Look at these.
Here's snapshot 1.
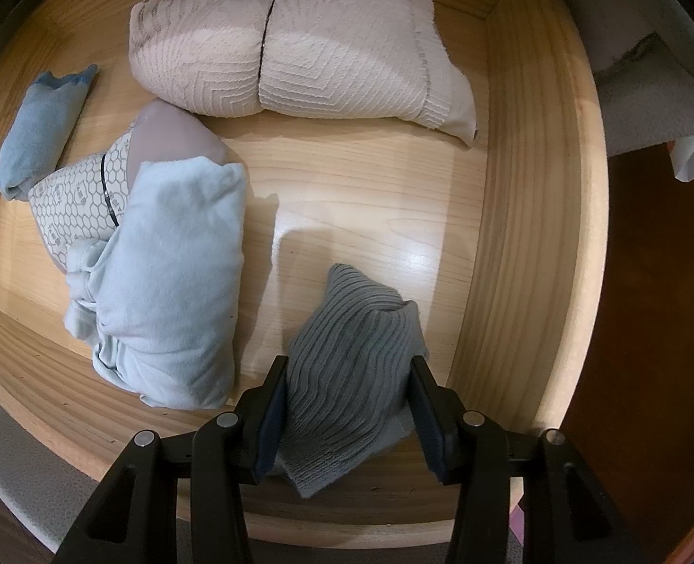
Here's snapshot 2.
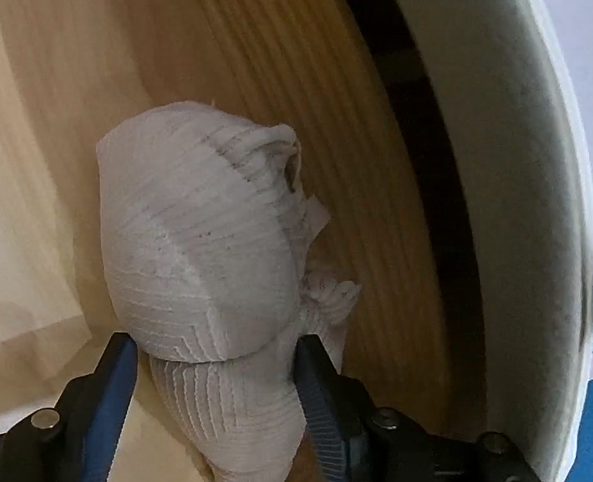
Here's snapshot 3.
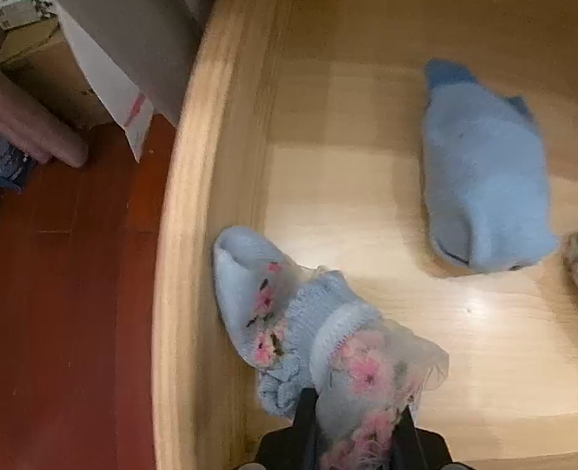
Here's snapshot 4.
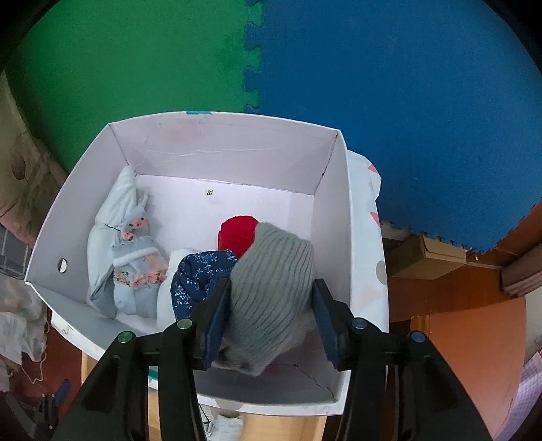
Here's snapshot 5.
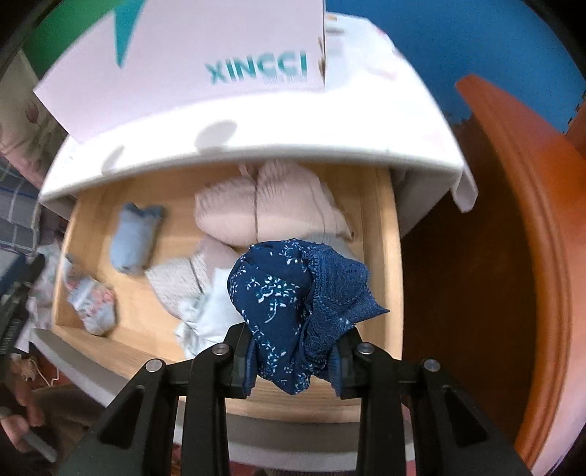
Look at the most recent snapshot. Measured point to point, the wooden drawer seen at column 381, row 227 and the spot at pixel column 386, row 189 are thirty-six millimetres apart.
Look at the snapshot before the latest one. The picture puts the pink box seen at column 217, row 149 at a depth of two hundred thirty-five millimetres.
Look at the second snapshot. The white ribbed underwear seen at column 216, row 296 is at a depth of one hundred four millimetres.
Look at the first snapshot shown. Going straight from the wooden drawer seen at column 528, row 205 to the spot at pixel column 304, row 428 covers one hundred thirty-six millimetres.
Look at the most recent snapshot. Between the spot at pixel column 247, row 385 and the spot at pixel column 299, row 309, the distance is thirty-six millimetres.
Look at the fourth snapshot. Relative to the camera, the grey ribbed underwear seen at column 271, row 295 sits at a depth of one hundred millimetres.
